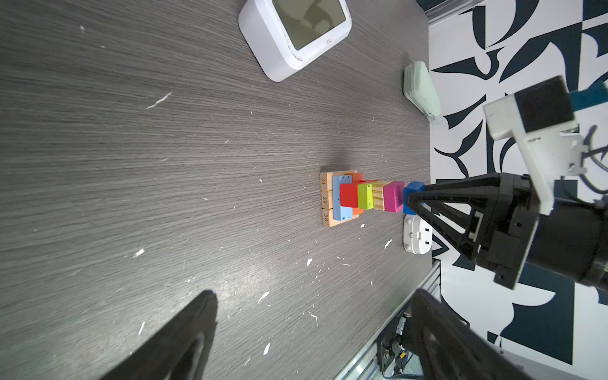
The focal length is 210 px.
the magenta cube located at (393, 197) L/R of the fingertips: right
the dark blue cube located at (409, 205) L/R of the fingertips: right
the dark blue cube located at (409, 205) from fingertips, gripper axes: 109 mm right; 37 mm down; 131 mm forward
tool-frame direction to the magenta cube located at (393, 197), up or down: down
